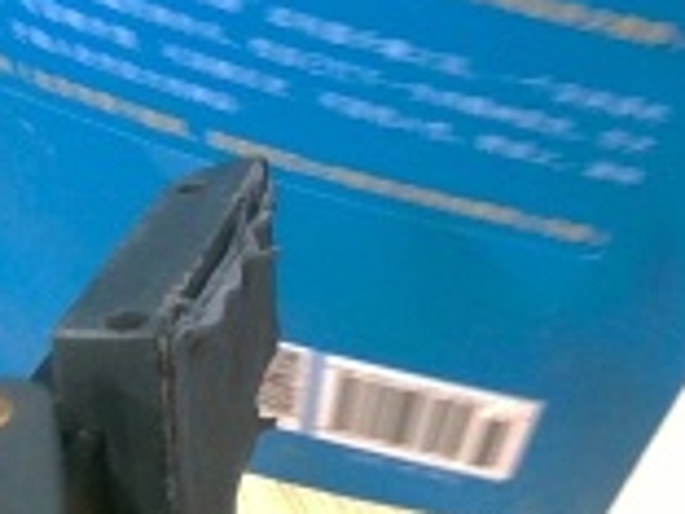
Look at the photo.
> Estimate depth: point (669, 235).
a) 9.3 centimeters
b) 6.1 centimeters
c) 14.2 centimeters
c) 14.2 centimeters
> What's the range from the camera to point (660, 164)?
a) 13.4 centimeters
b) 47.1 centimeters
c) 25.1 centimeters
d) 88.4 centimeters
a) 13.4 centimeters
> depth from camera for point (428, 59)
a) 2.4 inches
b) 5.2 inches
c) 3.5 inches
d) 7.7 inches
b) 5.2 inches
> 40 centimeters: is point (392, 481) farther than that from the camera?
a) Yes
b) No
b) No
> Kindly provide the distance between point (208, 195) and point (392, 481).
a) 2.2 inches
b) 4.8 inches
b) 4.8 inches
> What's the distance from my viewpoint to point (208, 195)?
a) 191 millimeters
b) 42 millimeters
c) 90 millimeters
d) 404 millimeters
c) 90 millimeters
